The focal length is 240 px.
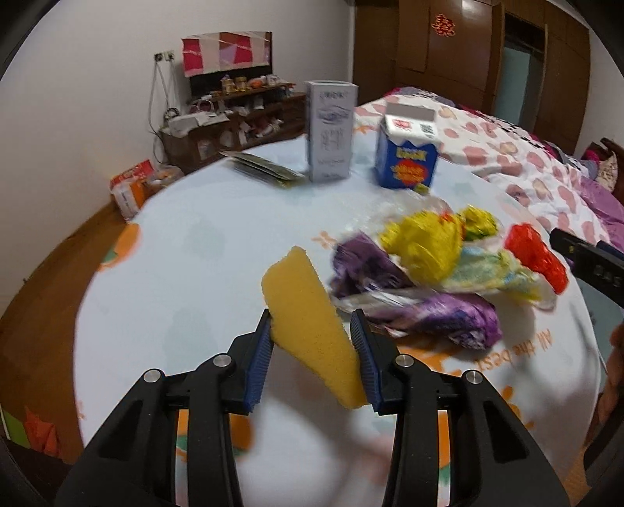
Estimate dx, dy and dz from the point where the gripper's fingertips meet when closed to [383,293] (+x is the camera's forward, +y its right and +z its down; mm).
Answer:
(22, 47, -11)

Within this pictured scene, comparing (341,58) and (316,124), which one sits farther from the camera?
(341,58)

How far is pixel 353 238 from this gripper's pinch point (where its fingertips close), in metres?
0.058

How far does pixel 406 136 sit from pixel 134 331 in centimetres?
33.6

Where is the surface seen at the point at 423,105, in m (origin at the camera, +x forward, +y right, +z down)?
(0.920, 0.545, -0.741)

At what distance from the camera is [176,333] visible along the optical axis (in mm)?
150

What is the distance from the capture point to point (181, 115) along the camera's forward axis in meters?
1.449

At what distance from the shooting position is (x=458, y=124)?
812 mm

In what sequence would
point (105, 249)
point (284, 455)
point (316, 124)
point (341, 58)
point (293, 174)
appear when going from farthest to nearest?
point (341, 58) → point (105, 249) → point (293, 174) → point (316, 124) → point (284, 455)

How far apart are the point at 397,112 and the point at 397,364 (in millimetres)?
290

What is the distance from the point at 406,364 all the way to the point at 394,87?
3830 millimetres

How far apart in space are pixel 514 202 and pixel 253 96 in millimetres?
2060

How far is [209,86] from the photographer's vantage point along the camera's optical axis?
1436 mm

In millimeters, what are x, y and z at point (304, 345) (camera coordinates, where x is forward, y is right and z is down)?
(98, -4, 38)

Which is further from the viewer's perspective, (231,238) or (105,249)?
(105,249)

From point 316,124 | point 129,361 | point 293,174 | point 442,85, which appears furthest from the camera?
point 442,85

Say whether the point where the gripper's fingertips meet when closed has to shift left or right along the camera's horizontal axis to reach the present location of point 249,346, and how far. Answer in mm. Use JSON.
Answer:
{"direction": "left", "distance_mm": 24}

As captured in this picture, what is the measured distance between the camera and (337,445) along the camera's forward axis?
0.344 ft

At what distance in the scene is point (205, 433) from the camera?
0.144 ft

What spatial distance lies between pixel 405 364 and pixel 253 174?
0.970ft

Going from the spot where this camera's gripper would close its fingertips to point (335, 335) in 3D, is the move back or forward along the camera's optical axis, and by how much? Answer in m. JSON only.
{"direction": "back", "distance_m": 0.030}

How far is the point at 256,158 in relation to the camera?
1.012 ft

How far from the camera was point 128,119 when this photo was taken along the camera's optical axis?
1135 millimetres

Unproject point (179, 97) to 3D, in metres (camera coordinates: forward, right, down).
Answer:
(1.379, -1.050, -1.255)

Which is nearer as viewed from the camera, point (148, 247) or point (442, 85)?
point (148, 247)

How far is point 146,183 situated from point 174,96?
2.548 feet

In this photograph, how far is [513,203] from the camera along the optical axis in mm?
266
